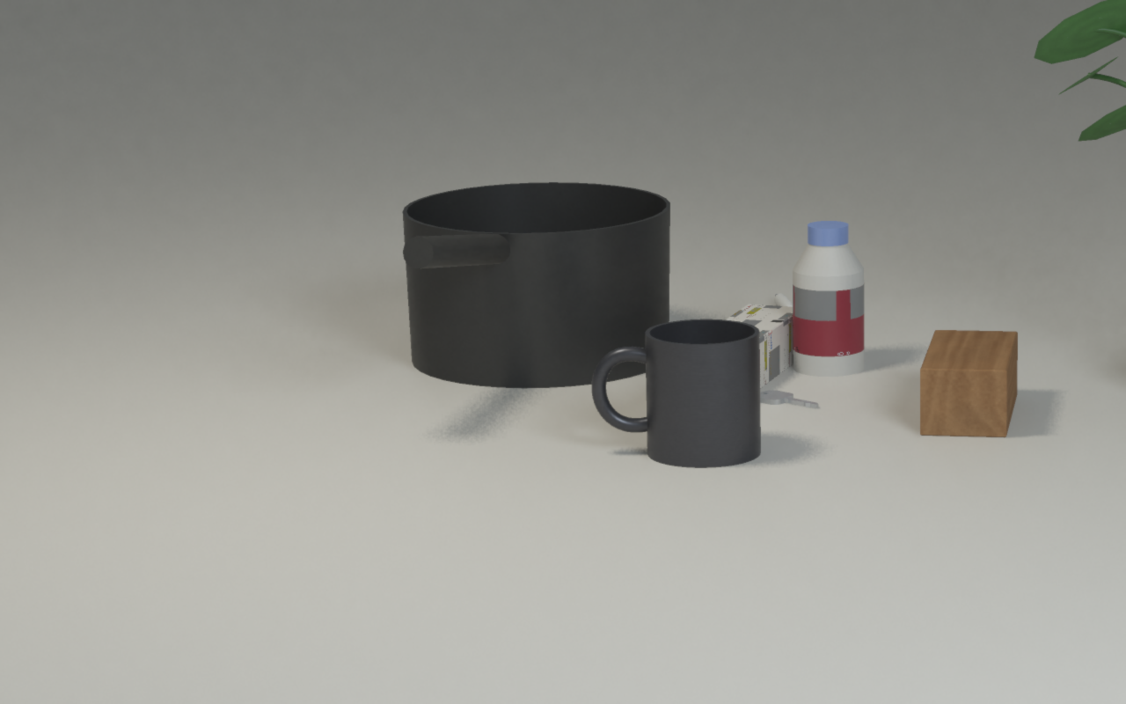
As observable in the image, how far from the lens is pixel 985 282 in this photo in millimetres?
2857

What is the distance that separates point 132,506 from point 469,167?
1.205 m

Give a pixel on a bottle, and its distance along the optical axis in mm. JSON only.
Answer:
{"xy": [828, 304], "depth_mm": 2547}

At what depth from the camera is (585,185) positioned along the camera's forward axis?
8.863ft

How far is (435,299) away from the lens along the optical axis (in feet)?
8.420

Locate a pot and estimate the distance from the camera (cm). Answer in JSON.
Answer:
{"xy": [534, 281], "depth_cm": 252.7}

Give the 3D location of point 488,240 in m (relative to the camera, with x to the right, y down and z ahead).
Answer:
(-0.053, -0.079, 2.482)

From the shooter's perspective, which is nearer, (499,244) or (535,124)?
(499,244)

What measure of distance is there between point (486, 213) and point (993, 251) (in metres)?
0.506

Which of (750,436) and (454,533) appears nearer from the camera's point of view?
(454,533)

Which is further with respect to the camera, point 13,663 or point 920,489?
point 920,489

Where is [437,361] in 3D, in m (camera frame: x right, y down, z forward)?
(-0.092, 0.007, 2.579)

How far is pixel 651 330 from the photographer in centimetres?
235.0

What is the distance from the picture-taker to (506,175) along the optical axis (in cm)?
337.6

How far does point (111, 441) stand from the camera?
2428mm

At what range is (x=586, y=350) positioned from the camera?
2546mm

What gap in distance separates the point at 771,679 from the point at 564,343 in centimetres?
67.8

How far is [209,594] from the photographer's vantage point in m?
2.074

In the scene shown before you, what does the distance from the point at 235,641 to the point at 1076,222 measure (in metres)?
1.307
